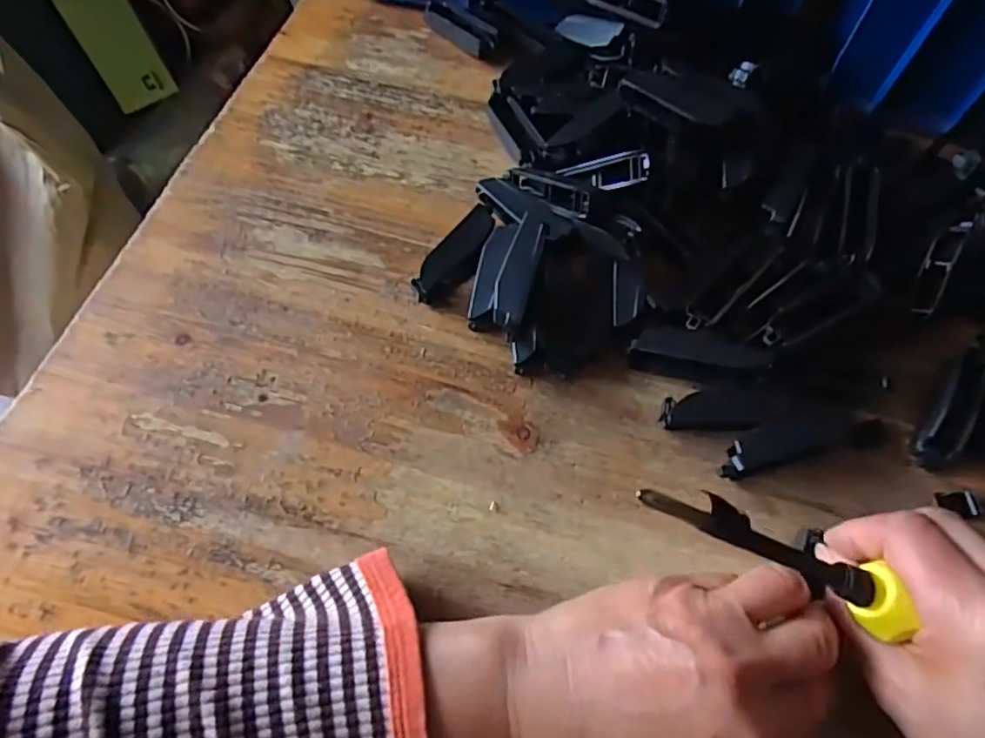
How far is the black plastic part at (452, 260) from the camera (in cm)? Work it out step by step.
Edges: (494, 220), (418, 298)
Real size ≈ 6.4 cm
Size in pixels = √((494 - 418)² + (298 - 220)²) = 109 px
Focal length ≈ 580 px
Depth = focal length · real size / size in pixels = 580 · 6.4 / 109 = 34.1 cm
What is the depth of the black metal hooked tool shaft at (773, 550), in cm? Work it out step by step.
Edges: (640, 489), (869, 606)
Real size ≈ 8.6 cm
Size in pixels = √((869 - 640)² + (606 - 489)²) = 257 px
Depth = focal length · real size / size in pixels = 580 · 8.6 / 257 = 19.4 cm
